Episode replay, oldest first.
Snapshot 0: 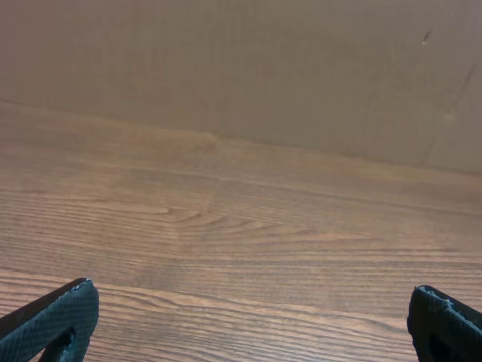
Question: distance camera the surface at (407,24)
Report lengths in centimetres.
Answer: 48.9 centimetres

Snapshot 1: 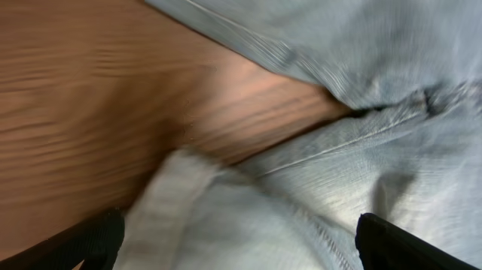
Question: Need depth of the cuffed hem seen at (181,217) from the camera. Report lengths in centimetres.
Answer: 21.1 centimetres

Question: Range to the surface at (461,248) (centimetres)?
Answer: 25.3 centimetres

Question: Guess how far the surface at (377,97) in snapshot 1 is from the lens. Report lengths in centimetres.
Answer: 21.2 centimetres

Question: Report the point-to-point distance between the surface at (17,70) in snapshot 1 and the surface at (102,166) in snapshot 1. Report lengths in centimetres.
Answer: 9.0 centimetres

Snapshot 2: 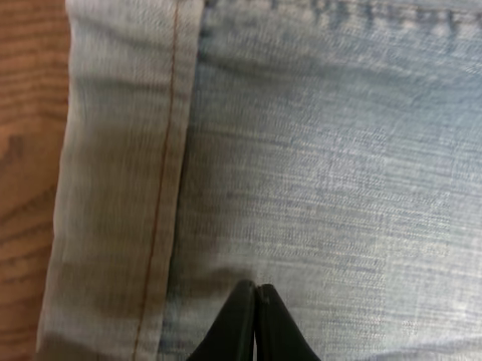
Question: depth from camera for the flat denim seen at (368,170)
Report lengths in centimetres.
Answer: 11.9 centimetres

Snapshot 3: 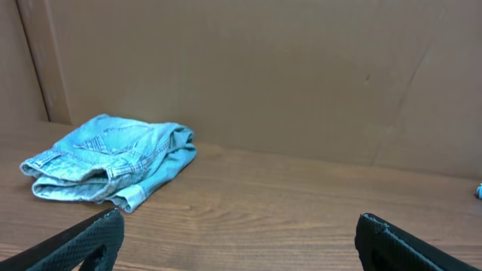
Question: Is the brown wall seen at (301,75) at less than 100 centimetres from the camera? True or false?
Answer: True

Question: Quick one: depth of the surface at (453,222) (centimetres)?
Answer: 47.5 centimetres

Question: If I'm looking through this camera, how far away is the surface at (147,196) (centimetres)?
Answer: 41.7 centimetres

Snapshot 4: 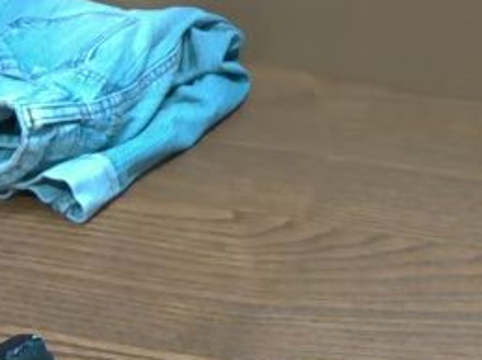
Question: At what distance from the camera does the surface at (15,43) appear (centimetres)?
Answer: 53.1 centimetres

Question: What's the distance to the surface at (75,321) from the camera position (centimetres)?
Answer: 32.9 centimetres

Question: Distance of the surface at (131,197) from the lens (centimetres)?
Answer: 42.2 centimetres

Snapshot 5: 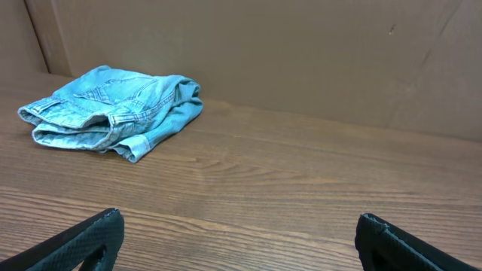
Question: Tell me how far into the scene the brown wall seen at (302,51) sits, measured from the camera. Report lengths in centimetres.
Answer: 53.8 centimetres

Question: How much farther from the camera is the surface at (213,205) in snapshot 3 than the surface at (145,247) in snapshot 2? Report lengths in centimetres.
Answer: 31.0 centimetres

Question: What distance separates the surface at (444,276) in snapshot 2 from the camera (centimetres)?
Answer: 12.2 centimetres

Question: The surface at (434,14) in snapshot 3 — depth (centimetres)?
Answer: 49.0 centimetres

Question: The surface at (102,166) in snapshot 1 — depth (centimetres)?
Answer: 19.5 centimetres

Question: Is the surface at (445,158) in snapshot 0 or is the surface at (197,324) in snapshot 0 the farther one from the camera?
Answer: The surface at (445,158) in snapshot 0

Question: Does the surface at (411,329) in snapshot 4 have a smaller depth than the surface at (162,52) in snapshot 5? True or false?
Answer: True

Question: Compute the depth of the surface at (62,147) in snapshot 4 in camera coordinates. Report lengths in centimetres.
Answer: 39.0 centimetres

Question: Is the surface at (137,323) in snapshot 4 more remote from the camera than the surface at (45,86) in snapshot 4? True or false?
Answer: False

